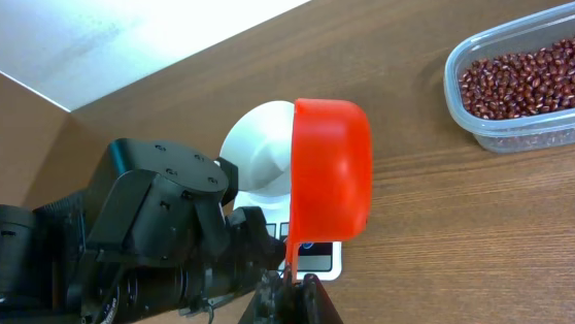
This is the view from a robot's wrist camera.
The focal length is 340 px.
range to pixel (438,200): 33.8 centimeters
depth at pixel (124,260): 19.1 centimeters
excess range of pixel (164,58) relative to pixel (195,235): 60.7 centimeters
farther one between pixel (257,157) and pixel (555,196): Pixel (257,157)
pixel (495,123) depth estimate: 27.1 centimeters
